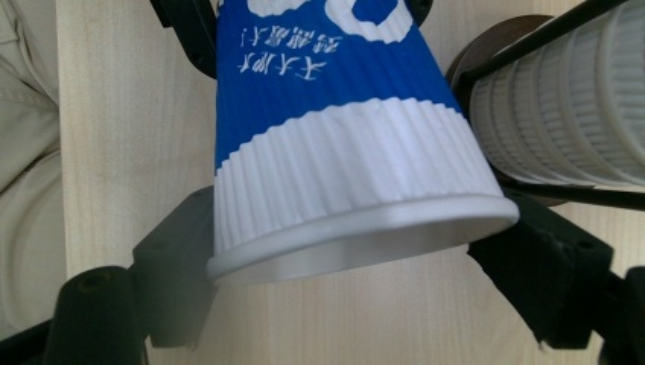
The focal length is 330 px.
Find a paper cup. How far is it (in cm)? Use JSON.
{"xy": [356, 186], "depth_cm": 5.1}
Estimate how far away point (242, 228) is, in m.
0.056
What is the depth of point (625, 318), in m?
0.058
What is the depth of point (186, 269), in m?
0.065
